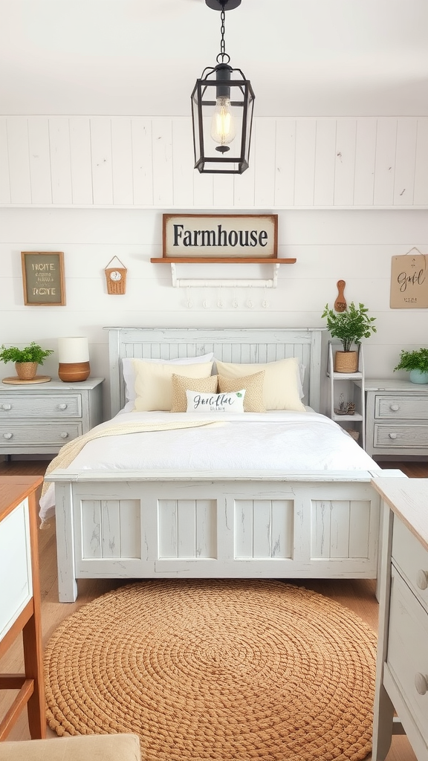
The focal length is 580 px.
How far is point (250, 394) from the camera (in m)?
3.78
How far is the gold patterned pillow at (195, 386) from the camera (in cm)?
374.8
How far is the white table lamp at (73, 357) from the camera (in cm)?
427.7
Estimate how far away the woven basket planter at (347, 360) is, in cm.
425.8
